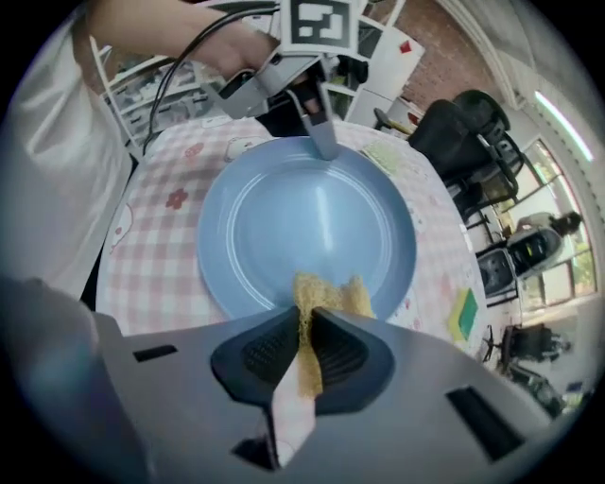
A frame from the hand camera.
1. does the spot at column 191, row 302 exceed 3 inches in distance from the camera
yes
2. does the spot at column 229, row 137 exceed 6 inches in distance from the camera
yes
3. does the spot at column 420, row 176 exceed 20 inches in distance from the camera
no
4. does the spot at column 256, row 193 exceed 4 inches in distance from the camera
yes
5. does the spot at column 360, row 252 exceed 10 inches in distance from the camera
no
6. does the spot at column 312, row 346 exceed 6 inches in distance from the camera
no
